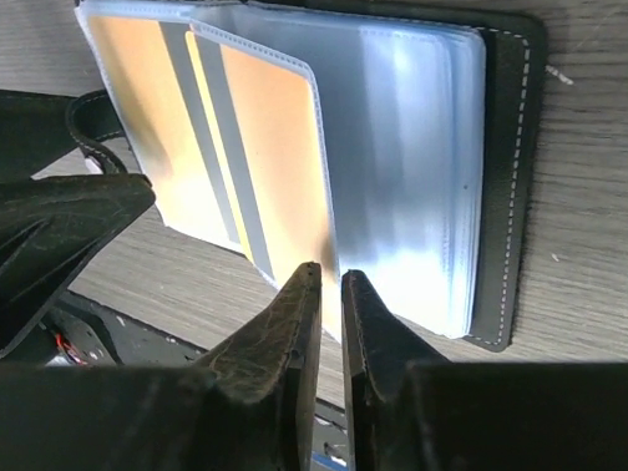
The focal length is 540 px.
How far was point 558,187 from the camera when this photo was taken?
0.412 ft

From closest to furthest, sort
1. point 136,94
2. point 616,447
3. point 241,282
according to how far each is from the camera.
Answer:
1. point 616,447
2. point 136,94
3. point 241,282

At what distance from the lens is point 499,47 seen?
0.355 feet

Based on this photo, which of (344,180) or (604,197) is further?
(344,180)

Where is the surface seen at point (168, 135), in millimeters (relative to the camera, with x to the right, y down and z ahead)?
(-50, -35, 188)

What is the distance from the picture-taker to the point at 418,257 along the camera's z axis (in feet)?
0.500

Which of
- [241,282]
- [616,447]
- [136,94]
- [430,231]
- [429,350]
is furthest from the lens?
[241,282]

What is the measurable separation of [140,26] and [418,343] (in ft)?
0.422

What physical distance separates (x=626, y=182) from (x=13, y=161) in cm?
21.0

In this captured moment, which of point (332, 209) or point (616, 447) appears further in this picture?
point (332, 209)

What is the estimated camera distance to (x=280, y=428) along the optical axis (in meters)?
0.066

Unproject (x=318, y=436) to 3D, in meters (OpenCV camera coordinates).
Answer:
(0.003, 0.114, 0.308)

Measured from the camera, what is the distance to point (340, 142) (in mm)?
142

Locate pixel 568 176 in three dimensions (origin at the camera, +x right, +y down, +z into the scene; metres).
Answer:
(0.060, -0.014, 0.122)

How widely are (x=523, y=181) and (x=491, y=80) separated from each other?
0.026 m

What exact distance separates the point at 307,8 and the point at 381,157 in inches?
1.63

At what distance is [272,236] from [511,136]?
8.2 cm

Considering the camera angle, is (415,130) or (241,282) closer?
(415,130)

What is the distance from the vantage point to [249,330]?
0.320ft

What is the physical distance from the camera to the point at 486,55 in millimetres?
110

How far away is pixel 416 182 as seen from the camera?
0.137 m

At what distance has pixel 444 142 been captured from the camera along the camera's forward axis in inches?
4.90

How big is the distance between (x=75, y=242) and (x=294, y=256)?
7.8cm
